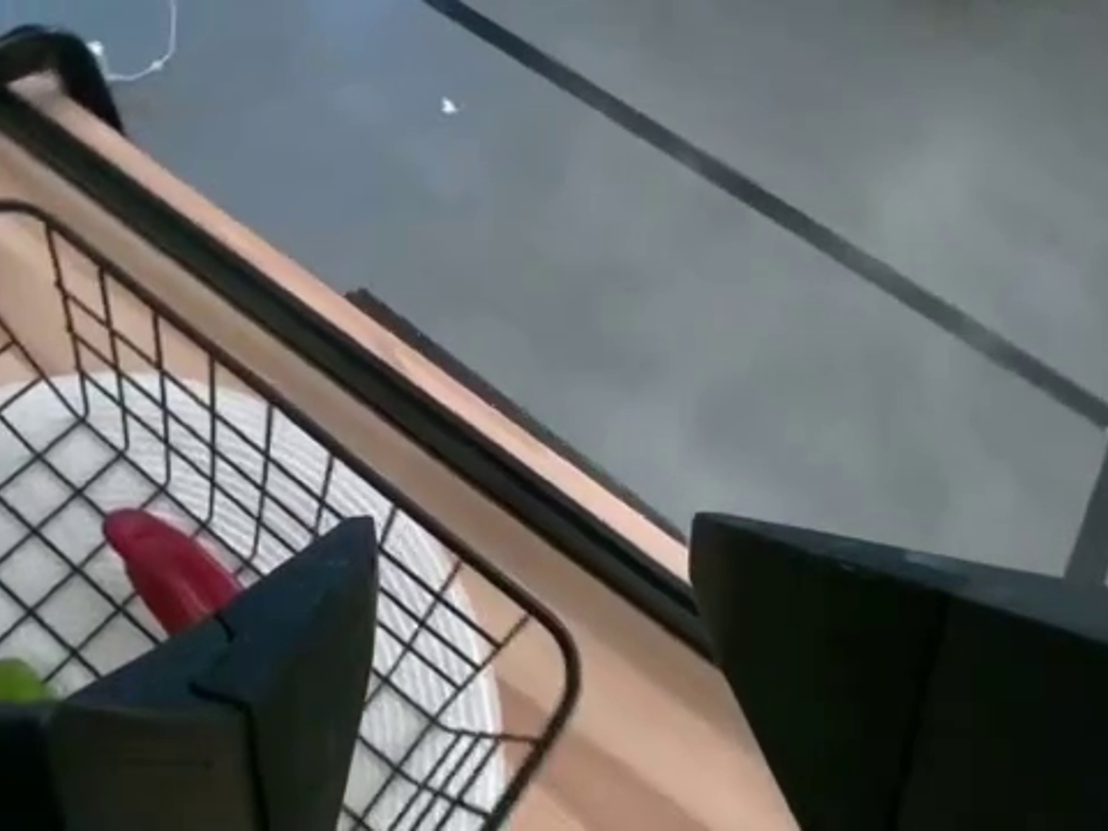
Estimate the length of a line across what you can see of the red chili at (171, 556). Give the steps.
Physical size: about 3.2 cm
Edge pixels: (132, 586), (193, 540)
Size in pixels = sqrt((193 - 132)^2 + (586 - 540)^2) = 76 px
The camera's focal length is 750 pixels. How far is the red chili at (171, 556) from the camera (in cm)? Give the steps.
Depth = focal length * physical size / size in pixels = 750 * 3.2 / 76 = 31.6 cm
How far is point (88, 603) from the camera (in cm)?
34.3
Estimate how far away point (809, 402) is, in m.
1.454
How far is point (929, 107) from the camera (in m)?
1.918
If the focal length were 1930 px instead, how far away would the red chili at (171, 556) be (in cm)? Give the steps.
Depth = focal length * physical size / size in pixels = 1930 * 3.2 / 76 = 81.3 cm
